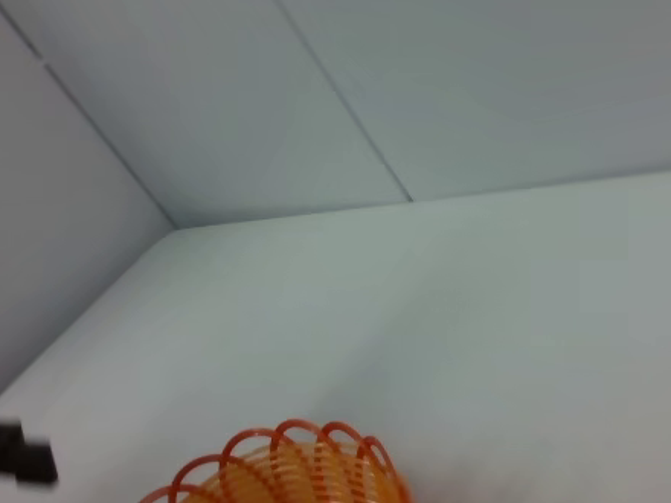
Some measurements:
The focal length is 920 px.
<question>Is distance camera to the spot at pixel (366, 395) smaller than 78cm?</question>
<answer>Yes</answer>
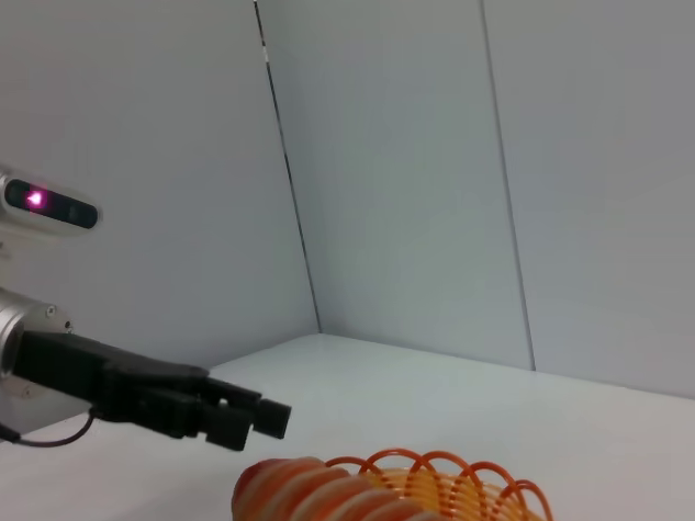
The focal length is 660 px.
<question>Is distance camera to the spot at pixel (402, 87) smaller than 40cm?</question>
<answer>No</answer>
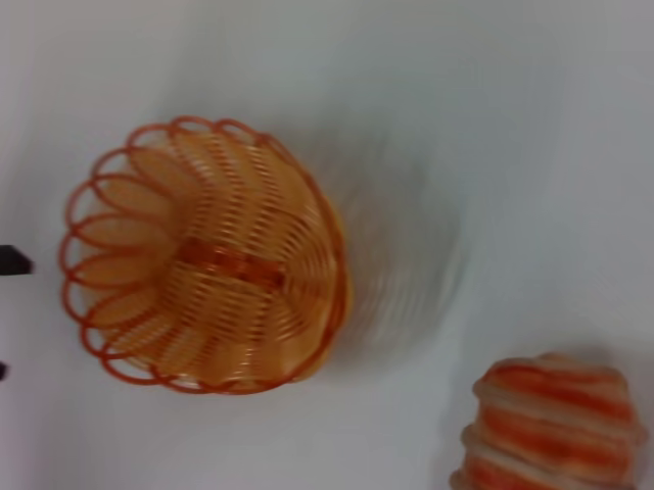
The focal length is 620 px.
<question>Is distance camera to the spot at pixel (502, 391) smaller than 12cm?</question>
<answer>No</answer>
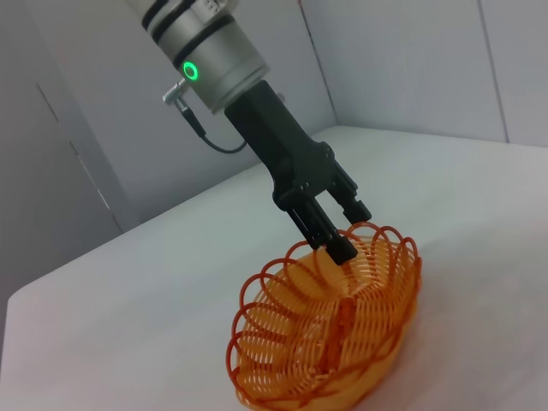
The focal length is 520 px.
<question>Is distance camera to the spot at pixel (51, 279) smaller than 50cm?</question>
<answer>No</answer>
